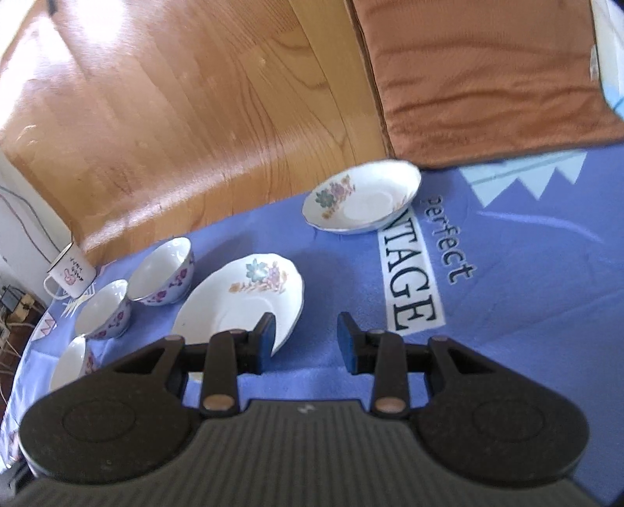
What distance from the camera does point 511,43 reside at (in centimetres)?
21.1

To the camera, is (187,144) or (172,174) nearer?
(187,144)

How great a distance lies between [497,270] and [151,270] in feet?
1.107

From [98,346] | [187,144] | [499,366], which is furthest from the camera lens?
[187,144]

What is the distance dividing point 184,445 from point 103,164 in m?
0.551

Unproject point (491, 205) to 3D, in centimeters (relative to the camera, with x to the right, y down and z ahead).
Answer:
(15.5, -3.7, 20.3)

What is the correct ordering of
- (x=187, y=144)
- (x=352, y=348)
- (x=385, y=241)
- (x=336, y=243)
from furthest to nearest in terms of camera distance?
(x=187, y=144)
(x=336, y=243)
(x=385, y=241)
(x=352, y=348)

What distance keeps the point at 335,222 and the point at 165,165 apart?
0.313 meters

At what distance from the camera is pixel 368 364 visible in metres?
0.089

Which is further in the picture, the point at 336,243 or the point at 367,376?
the point at 336,243

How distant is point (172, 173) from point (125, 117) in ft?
0.417

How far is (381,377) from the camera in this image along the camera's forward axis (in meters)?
0.067

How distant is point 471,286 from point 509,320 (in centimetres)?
3.6

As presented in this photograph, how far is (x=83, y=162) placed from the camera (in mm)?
421

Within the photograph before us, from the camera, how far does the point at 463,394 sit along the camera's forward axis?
0.053 meters

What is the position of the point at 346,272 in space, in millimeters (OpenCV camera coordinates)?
(33, 17, 220)

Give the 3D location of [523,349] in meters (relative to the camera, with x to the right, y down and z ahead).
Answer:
(0.117, 0.053, 0.115)

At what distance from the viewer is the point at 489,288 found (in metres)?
0.153

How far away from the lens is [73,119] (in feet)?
1.162

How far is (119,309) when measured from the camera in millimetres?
265

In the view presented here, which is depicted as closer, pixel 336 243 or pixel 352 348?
pixel 352 348

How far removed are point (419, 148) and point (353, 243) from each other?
6.19 inches

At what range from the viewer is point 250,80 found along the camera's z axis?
12.69 inches
